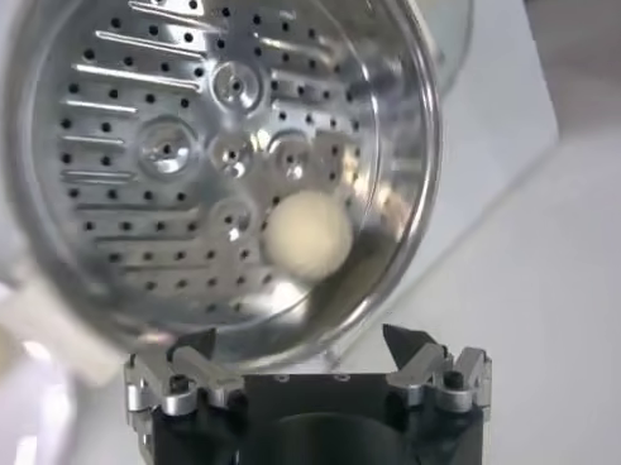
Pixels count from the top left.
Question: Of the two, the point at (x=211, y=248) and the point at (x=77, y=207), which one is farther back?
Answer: point at (x=211, y=248)

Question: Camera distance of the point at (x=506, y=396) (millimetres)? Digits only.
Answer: 464

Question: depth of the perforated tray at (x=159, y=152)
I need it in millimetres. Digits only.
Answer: 301

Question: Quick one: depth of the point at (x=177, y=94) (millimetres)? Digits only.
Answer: 300

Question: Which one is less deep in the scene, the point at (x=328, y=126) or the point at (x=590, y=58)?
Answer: point at (x=328, y=126)

